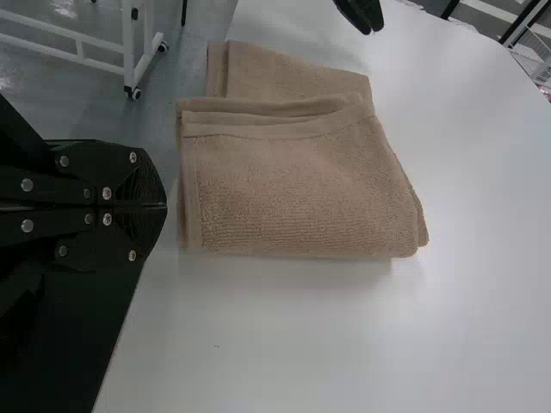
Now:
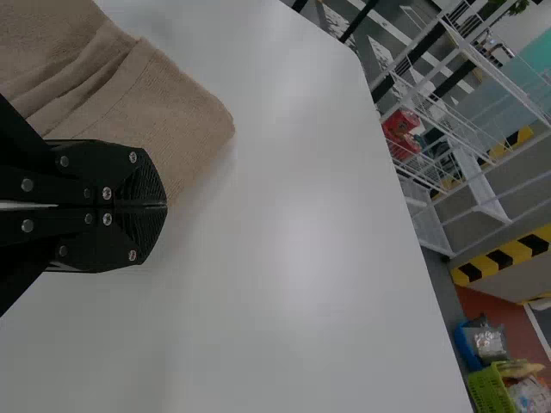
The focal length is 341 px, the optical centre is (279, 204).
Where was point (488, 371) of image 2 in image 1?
out of view
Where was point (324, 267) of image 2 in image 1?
out of view
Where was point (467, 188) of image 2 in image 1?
out of view
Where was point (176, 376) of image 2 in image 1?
[533, 395]
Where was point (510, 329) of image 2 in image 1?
out of view
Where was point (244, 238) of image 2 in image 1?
[511, 251]
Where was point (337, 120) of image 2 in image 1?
[519, 114]
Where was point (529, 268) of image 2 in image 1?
out of view
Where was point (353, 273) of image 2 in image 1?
out of view
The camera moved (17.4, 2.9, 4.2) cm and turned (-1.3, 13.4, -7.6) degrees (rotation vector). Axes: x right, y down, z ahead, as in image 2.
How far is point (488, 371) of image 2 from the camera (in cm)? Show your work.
In image 1: out of view, so can't triangulate
Depth by eye ≈ 155.7 cm
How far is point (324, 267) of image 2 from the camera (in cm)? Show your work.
In image 1: out of view, so can't triangulate
Depth by eye ≈ 37.5 cm
